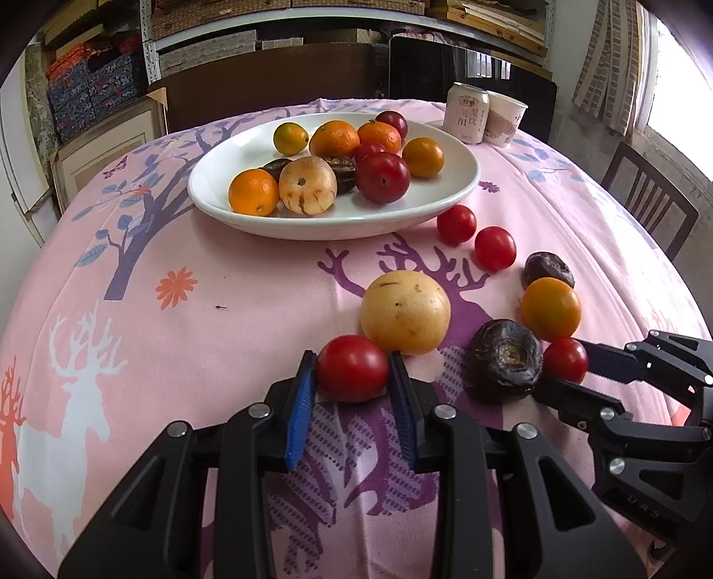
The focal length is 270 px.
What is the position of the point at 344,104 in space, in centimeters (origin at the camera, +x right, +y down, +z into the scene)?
(-1.6, -35.1, 42.3)

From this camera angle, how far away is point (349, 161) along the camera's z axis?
20.2 cm

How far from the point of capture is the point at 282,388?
94 millimetres

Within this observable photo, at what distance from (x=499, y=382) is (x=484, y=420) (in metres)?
0.022

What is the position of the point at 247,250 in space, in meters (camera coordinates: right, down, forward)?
(-0.071, -0.029, 0.175)

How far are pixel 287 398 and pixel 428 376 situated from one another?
7.0cm

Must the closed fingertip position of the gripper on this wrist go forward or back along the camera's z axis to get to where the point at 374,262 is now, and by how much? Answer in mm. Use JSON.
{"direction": "forward", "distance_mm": 40}

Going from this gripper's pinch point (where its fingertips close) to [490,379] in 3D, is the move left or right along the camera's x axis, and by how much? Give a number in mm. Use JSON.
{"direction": "right", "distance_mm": 61}

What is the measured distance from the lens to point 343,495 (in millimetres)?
91

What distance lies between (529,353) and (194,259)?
212 millimetres

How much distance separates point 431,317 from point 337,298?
0.058 meters

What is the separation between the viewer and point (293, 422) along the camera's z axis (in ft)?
0.250

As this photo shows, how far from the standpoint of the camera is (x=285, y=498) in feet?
0.291

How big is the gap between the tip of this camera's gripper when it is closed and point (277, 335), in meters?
0.041

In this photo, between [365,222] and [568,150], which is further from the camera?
[568,150]

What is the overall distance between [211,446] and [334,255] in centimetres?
13.2

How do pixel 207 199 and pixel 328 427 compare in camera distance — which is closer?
pixel 328 427

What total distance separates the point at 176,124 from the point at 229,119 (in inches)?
26.17

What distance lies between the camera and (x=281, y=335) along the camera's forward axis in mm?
137

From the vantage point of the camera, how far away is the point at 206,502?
0.269 feet

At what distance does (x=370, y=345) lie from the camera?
109 millimetres

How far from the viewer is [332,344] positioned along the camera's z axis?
0.358ft

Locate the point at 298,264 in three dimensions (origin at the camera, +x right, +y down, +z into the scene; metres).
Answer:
(-0.033, -0.018, 0.167)

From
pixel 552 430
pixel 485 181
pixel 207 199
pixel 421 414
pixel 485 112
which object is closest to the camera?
pixel 421 414

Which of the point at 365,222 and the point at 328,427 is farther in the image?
the point at 365,222

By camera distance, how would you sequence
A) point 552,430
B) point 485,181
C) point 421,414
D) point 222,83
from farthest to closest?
point 222,83
point 485,181
point 552,430
point 421,414

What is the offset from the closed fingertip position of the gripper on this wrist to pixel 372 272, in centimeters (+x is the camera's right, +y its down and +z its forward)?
(1.2, -4.7, 3.4)
